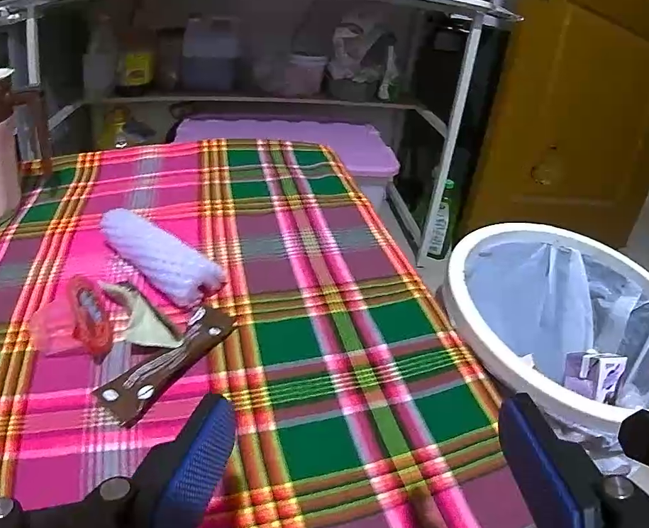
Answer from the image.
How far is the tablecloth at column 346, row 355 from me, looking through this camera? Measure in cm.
25.1 centimetres
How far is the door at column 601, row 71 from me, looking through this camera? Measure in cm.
97.2 centimetres
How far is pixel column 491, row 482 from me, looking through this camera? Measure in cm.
18.5 centimetres
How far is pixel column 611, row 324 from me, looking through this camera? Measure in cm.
37.4 centimetres
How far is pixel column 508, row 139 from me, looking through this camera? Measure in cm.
105.5 centimetres
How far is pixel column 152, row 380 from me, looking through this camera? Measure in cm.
20.9 centimetres
